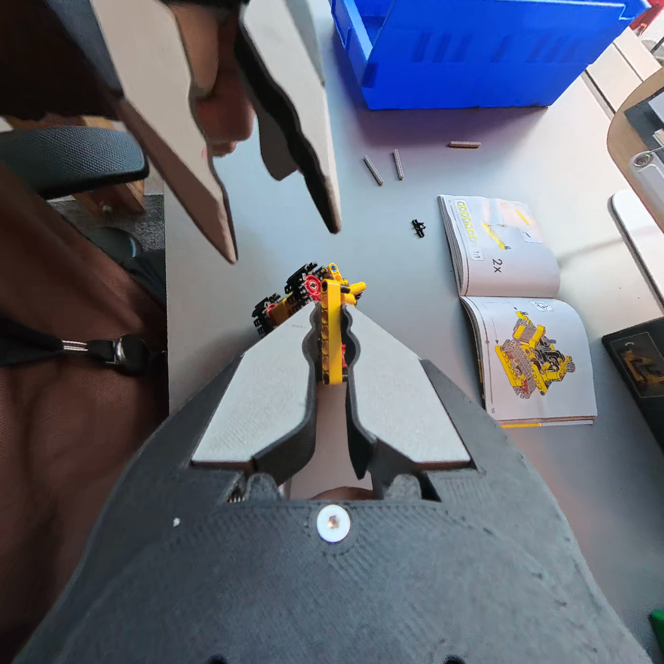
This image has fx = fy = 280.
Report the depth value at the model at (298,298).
Somewhere near 16.9 centimeters.
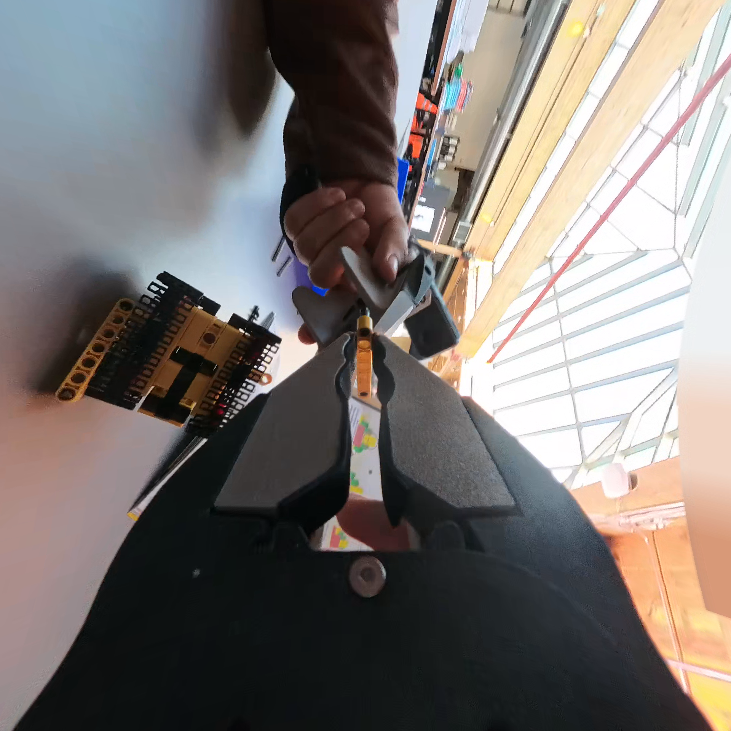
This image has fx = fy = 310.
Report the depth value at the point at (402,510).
Somewhere near 7.3 centimeters.
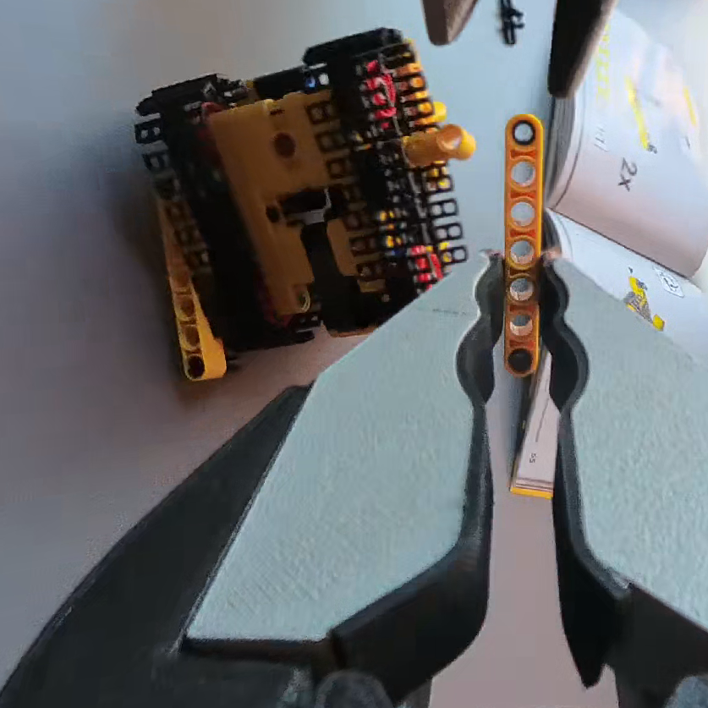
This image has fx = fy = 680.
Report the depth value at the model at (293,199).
Somewhere near 18.5 centimeters.
